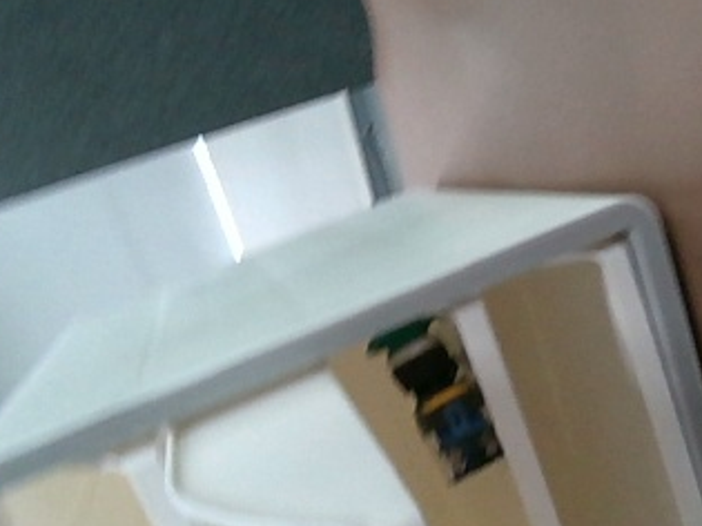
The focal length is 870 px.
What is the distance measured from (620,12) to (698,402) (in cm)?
16.7

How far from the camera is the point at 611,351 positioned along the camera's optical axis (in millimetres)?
392

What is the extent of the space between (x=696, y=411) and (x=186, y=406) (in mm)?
212

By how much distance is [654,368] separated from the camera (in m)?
0.36

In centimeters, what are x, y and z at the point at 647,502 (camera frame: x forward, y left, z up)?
(41.6, -14.9, -12.1)

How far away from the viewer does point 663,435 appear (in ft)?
1.21

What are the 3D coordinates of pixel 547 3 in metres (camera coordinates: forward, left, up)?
(0.388, -0.089, 0.118)

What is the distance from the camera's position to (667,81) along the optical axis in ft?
1.02

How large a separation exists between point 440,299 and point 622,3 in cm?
13.4

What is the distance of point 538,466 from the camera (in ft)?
1.16

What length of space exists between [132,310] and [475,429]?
0.27m

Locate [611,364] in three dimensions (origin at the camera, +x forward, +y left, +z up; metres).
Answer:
(0.398, -0.124, -0.048)

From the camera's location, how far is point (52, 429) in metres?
0.31

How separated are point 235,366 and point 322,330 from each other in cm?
3.3

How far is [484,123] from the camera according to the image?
0.53 meters

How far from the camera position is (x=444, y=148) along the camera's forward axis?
626mm

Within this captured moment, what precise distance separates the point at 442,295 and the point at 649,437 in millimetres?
136

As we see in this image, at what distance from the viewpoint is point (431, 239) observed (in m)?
0.42
